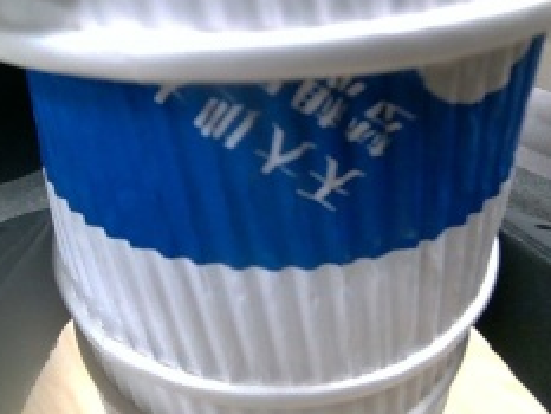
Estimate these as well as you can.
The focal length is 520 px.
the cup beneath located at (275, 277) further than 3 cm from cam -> yes
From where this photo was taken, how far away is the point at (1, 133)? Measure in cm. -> 130.0 cm
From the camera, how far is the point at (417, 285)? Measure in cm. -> 5.4 cm
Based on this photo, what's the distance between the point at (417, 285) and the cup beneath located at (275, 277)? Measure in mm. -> 15 mm
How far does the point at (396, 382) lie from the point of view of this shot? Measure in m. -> 0.060 m
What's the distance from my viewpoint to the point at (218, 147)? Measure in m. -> 0.041 m
